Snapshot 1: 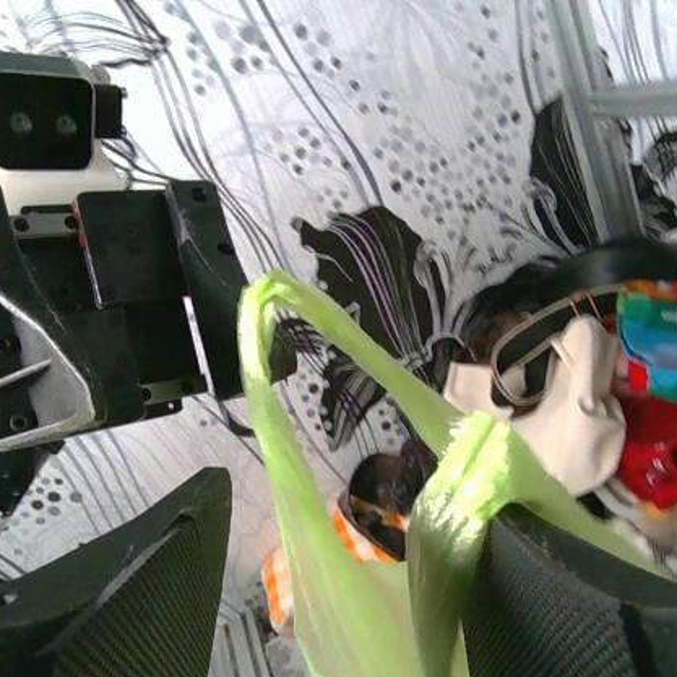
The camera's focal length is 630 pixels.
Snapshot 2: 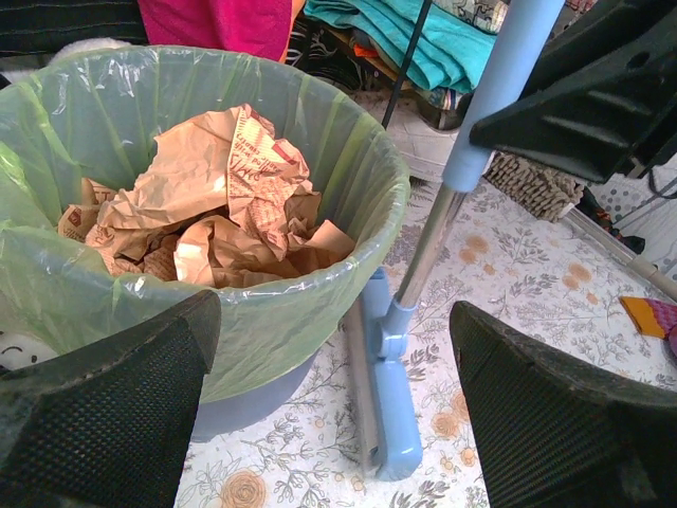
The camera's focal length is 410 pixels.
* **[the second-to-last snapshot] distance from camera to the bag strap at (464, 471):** 121mm
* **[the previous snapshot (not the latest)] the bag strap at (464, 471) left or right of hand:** right
